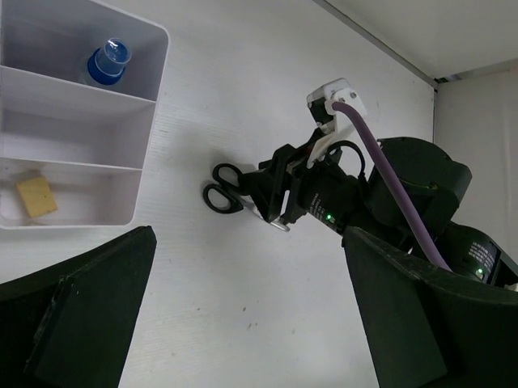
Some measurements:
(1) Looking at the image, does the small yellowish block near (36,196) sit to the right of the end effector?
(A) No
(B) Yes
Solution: (A) No
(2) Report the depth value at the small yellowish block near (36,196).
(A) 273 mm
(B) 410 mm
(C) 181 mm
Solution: (A) 273 mm
